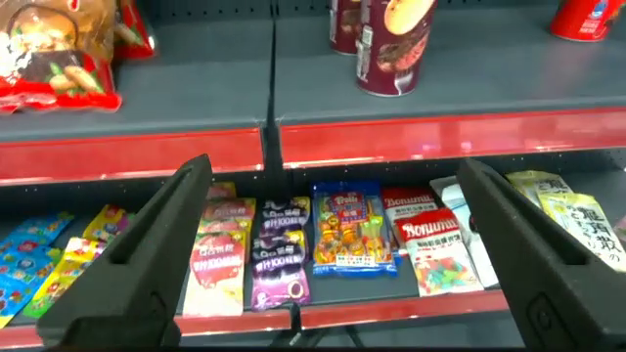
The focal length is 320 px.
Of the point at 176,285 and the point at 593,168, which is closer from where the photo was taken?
the point at 176,285

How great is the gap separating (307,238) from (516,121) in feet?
1.53

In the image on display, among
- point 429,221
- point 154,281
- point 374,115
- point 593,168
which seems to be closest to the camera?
point 154,281

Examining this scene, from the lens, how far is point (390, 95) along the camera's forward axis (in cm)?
32.4

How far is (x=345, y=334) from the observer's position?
0.94 m

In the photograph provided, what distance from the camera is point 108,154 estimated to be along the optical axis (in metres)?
0.31

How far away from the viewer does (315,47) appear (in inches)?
16.48

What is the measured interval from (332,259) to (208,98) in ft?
1.32

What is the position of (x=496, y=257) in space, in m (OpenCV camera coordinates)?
(0.058, 0.024, 0.099)

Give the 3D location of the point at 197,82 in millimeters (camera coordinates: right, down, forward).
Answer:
(-132, -113, 365)

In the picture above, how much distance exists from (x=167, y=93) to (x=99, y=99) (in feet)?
0.22

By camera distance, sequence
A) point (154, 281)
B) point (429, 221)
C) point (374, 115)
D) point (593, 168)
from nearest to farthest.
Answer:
1. point (154, 281)
2. point (374, 115)
3. point (429, 221)
4. point (593, 168)

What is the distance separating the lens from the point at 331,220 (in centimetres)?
68.2

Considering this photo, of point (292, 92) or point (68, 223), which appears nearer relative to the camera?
point (292, 92)

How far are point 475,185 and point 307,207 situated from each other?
62.0 centimetres

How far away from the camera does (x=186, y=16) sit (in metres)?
0.51

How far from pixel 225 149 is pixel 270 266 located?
39.0 centimetres

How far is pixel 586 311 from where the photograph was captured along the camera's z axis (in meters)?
0.07

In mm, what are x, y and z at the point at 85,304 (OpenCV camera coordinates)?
(-46, 25, 64)

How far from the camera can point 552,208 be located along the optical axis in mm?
702

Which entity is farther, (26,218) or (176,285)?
(26,218)

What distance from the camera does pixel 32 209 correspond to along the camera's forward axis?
85.1 cm

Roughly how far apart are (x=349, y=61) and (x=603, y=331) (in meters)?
0.37
